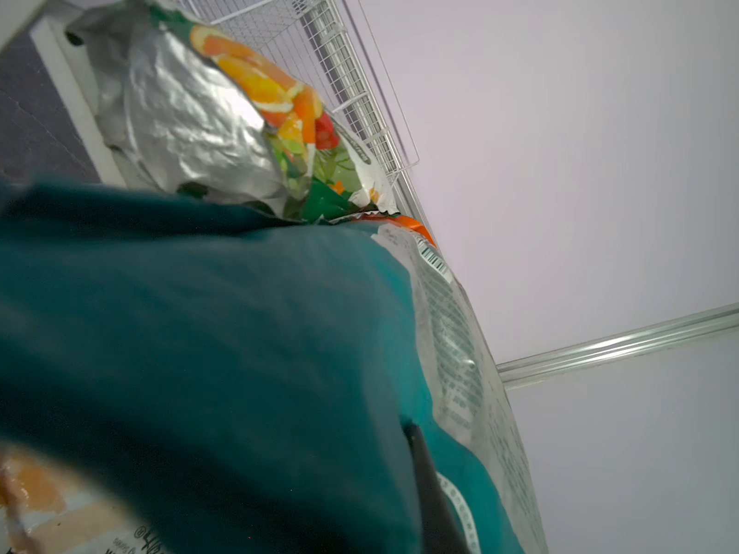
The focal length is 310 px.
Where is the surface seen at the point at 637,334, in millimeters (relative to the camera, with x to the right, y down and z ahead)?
(461, 93, 515)

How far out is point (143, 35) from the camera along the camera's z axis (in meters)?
0.103

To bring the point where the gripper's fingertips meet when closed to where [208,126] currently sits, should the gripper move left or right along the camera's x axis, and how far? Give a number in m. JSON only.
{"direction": "left", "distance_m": 0.060}

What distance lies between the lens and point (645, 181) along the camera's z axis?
407mm

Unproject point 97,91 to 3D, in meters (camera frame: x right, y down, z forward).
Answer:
(-0.098, -0.063, 0.115)

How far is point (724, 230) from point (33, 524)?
0.751 m

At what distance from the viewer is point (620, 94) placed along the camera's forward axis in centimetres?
36.5

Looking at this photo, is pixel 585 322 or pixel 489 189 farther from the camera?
pixel 585 322

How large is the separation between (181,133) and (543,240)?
0.487 m

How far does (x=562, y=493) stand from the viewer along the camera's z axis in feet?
1.537

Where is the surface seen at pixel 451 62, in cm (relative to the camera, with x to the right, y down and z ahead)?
(10.3, -24.9, 37.6)

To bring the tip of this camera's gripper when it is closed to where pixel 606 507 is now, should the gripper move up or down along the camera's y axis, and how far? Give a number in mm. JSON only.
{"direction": "down", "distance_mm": 255}

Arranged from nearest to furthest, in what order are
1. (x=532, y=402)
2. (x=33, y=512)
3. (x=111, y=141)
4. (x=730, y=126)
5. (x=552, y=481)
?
(x=111, y=141)
(x=33, y=512)
(x=730, y=126)
(x=552, y=481)
(x=532, y=402)

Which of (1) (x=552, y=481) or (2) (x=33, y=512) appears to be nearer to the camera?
(2) (x=33, y=512)

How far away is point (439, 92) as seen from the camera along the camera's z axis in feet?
1.289

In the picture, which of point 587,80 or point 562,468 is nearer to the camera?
point 587,80

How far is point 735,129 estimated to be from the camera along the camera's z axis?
364 millimetres

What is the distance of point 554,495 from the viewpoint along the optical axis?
472 millimetres

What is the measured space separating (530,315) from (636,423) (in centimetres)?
22.4

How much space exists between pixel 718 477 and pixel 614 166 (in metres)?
0.409

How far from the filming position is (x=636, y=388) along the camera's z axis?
52.4cm

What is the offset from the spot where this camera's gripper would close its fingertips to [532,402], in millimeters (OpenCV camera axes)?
(315, 179, 502)

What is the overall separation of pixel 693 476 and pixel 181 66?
2.202 feet

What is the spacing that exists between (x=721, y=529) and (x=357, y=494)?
1.899ft

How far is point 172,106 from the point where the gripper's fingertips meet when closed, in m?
0.126

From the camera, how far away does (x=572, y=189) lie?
0.424 metres

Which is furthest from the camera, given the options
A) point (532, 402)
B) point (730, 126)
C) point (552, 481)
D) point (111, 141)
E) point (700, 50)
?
point (532, 402)
